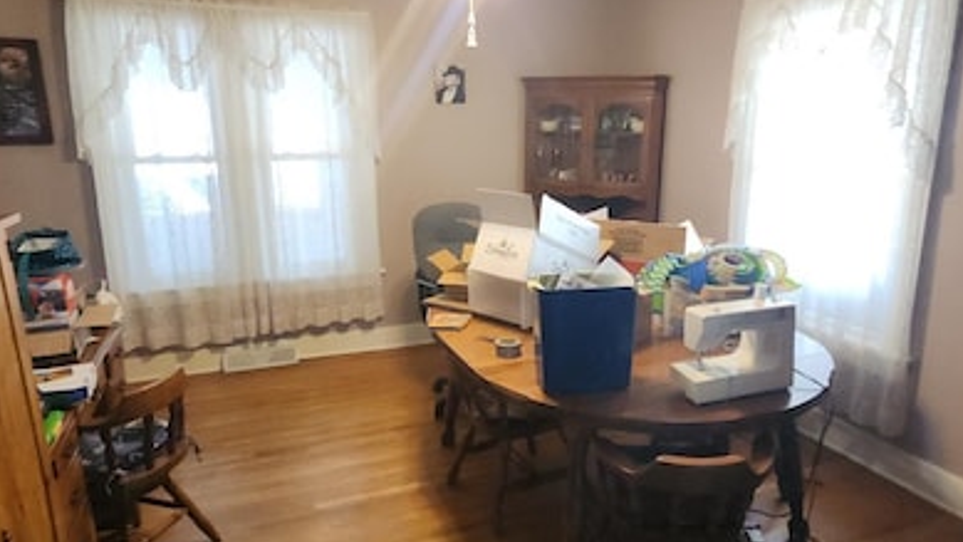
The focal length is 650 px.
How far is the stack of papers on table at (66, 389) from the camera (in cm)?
186.9
